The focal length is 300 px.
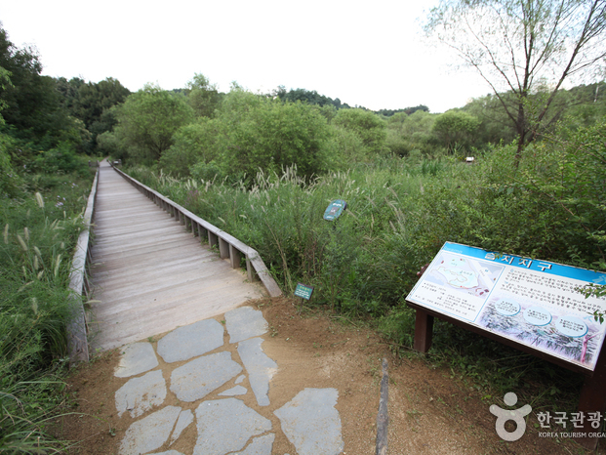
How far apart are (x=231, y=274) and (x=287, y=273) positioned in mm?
1073

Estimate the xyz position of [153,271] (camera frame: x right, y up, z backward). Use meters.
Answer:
(-2.26, -0.67, -4.65)

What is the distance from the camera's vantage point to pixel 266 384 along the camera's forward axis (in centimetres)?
232

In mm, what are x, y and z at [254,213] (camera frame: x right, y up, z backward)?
(-846, 250, -5315)

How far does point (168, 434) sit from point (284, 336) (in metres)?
1.23

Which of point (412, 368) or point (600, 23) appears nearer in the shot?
point (412, 368)

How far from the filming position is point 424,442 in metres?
1.72

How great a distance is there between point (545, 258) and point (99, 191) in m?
17.9

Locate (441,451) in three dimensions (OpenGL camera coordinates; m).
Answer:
(0.77, -1.25, -1.67)

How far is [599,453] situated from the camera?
159 cm

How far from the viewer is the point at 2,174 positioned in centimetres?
682

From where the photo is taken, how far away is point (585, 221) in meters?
1.76

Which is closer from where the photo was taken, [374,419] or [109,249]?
[374,419]

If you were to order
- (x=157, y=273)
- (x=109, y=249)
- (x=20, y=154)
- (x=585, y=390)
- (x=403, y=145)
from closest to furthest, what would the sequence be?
(x=585, y=390) → (x=157, y=273) → (x=109, y=249) → (x=20, y=154) → (x=403, y=145)

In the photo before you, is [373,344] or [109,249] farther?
[109,249]

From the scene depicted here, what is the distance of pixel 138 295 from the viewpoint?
3.88 meters

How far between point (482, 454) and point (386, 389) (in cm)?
61

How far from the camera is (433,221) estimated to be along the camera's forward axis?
109 inches

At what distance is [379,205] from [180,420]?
15.2 feet

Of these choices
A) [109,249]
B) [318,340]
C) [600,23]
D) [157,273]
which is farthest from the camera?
[600,23]

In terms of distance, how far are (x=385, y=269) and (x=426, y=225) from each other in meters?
0.62

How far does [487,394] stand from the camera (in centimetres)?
194

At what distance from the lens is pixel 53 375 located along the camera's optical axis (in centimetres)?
238
